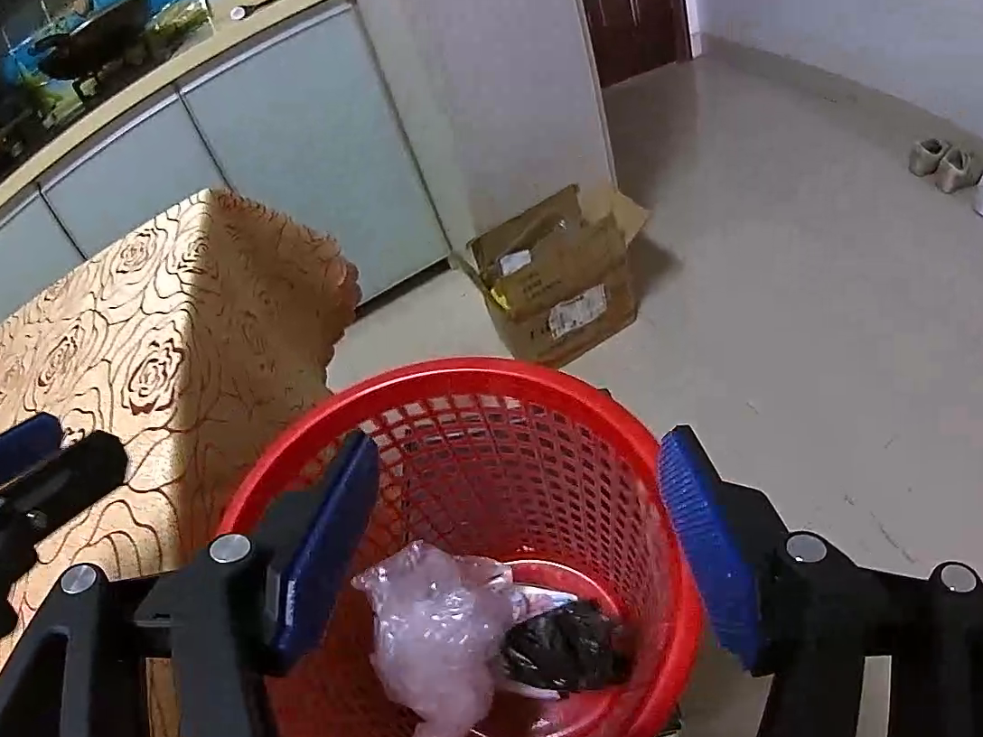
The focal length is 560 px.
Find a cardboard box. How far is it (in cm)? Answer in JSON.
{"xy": [551, 275], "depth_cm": 99.1}
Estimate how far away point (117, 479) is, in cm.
12.6
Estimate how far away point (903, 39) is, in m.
1.263
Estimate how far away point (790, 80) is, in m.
1.775
